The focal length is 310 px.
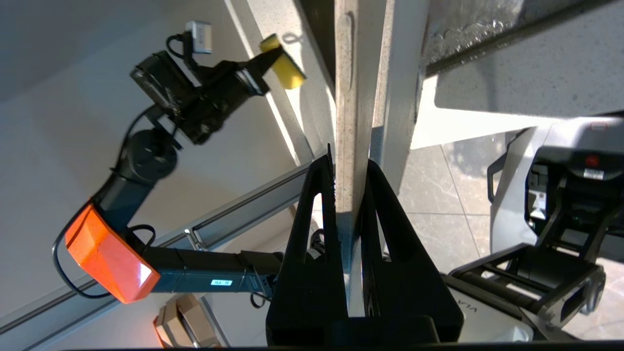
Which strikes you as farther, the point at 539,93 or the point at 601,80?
the point at 539,93

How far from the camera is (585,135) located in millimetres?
843

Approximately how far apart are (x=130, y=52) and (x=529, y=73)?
25.84 inches

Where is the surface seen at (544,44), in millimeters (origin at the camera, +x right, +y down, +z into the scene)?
(245, -140, 330)

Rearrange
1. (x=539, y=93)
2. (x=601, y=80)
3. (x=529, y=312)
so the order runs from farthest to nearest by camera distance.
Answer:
(x=529, y=312)
(x=539, y=93)
(x=601, y=80)

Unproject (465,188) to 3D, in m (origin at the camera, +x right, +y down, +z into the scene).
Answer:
(0.715, 0.056, 1.469)

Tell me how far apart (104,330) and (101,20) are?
202.5 cm

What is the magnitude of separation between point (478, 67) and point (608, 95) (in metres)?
0.132

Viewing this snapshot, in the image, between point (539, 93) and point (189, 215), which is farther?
point (189, 215)

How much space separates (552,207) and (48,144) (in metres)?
1.306

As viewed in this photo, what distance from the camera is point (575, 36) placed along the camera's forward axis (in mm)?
309

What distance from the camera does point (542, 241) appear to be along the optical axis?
2.848 feet

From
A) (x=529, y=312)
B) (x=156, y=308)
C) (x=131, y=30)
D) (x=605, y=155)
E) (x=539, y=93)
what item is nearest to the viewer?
(x=539, y=93)

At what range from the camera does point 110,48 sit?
1.912 feet

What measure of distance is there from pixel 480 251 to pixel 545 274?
0.893m

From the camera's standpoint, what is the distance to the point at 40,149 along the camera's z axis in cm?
52.8

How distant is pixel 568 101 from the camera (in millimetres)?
335

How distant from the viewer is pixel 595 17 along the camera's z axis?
293 millimetres

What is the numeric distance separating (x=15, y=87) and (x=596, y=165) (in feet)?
4.299

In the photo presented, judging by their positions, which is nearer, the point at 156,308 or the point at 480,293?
the point at 480,293

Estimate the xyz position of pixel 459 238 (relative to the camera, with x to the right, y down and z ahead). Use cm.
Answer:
(75.4, 32.1, 161.6)

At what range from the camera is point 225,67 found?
460 millimetres

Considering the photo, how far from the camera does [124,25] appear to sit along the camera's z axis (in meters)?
0.596
